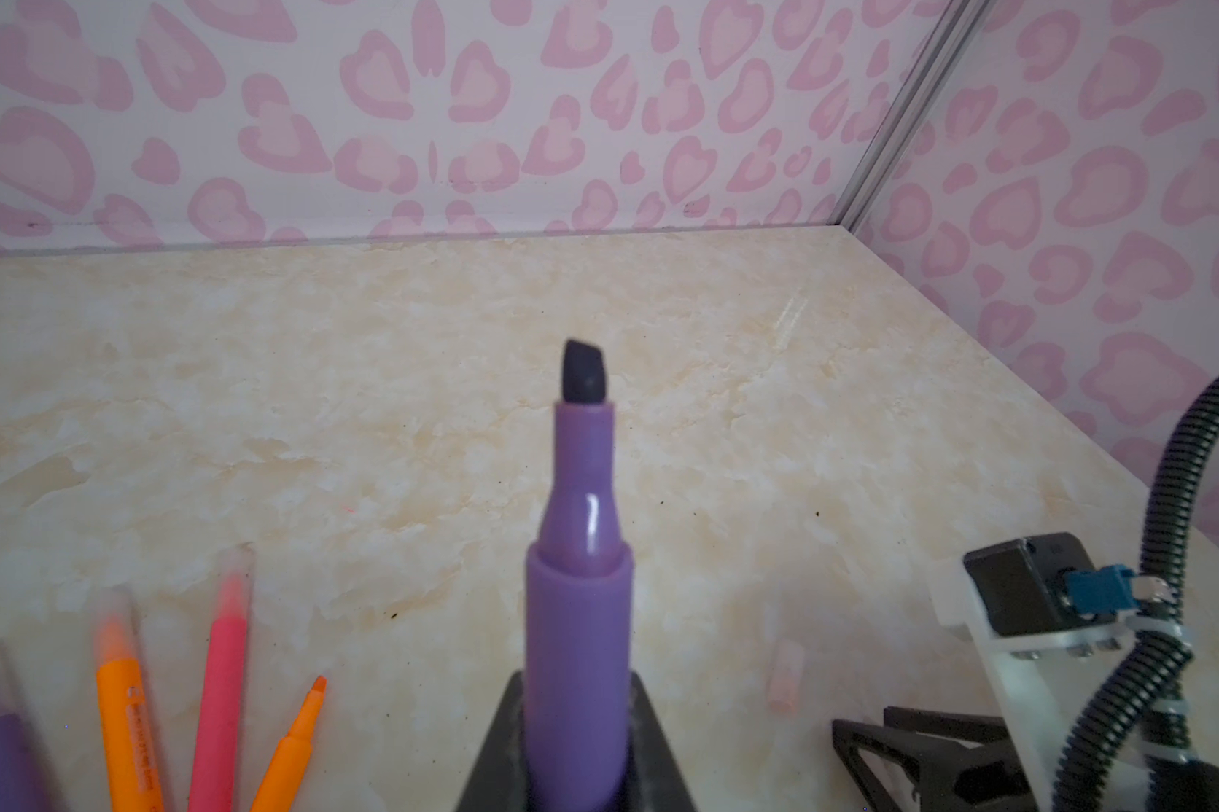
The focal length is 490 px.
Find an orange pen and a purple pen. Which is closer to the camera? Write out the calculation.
Orange pen: pixel (135, 786), depth ≈ 19.9 cm
Purple pen: pixel (577, 555), depth ≈ 6.1 cm
Comparison: 6.1 < 19.9
Closer: purple pen
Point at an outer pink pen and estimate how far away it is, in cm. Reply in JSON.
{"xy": [218, 732], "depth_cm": 21.7}
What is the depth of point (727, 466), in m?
0.38
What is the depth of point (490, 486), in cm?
33.5
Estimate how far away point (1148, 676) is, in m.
0.15
